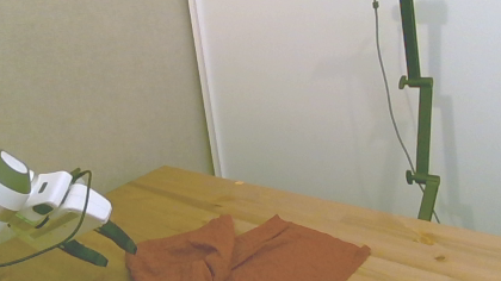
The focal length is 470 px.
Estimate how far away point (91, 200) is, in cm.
75.2
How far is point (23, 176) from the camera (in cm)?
65.4
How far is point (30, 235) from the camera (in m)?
0.823
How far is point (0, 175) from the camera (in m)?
0.631
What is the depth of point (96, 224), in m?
0.766
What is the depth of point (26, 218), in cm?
73.6
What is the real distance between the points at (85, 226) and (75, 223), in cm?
1.6
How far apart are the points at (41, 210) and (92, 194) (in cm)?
7.9
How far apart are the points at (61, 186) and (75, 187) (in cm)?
2.4
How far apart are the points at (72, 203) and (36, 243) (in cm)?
17.1
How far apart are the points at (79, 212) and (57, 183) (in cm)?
5.6
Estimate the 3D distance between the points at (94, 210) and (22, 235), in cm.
17.5
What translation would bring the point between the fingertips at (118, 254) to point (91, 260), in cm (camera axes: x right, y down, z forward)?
-5.2, 1.2, 0.5
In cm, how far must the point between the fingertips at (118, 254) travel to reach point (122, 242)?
6.0
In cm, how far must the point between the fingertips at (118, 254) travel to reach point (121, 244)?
6.0
